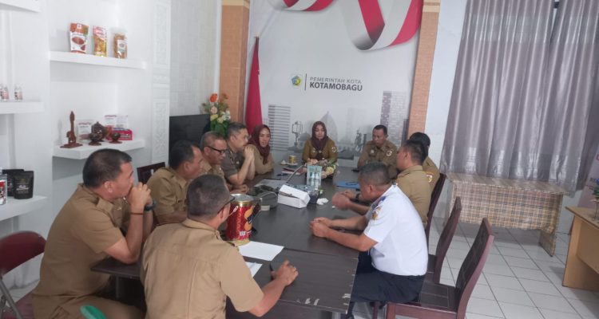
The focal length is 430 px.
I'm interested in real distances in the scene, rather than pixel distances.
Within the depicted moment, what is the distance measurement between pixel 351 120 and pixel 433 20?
1.54m

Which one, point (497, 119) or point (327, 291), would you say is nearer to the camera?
point (327, 291)

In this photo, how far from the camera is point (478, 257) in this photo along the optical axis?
2.06 meters

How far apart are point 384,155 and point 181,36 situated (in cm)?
259

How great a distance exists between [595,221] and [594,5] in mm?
2847

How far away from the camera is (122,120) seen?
3789mm

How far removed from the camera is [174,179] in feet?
7.99

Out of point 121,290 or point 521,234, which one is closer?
point 121,290

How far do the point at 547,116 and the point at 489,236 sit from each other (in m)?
3.73

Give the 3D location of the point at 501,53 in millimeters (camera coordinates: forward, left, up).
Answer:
(4965, -2353, 1239)

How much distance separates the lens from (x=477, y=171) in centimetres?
519

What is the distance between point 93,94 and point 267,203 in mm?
2008

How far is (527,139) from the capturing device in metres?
5.09

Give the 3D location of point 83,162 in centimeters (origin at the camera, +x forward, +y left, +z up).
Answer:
(354, 179, -2)

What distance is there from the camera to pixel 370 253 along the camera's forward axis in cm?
233

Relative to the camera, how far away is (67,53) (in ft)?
9.85

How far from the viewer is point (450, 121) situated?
17.0 feet

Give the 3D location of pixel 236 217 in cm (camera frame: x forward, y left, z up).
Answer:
(197, 29, -27)

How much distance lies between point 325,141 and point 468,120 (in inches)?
68.7

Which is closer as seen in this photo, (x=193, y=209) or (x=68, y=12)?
(x=193, y=209)

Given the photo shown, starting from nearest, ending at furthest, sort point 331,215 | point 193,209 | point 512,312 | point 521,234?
1. point 193,209
2. point 331,215
3. point 512,312
4. point 521,234

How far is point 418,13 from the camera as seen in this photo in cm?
517

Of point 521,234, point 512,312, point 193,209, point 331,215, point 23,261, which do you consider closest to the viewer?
point 193,209
